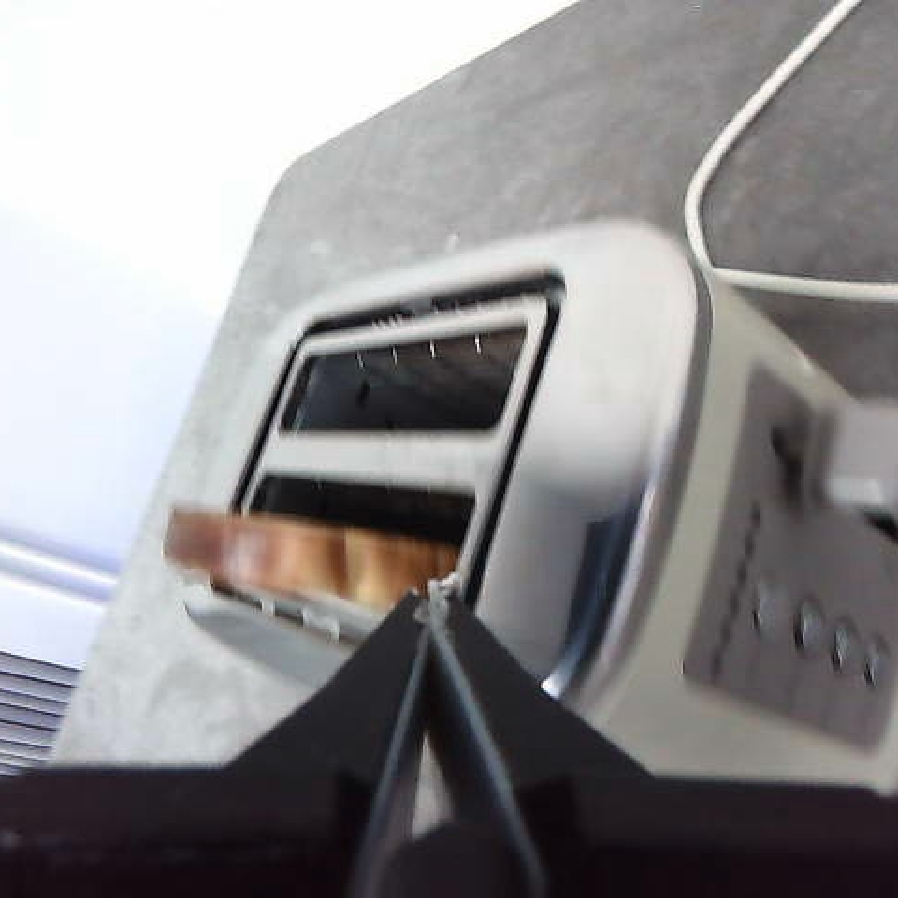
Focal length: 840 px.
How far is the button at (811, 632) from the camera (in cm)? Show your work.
Physical span: about 1.5 cm
Edge pixels: (811, 599), (811, 651)
Span in the image = 651 - 599 = 52 px
Depth = focal length * physical span / span in the image = 840 * 1.5 / 52 = 24.2 cm
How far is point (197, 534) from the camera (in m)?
0.258
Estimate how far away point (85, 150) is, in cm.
103.3
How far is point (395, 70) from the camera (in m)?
0.848
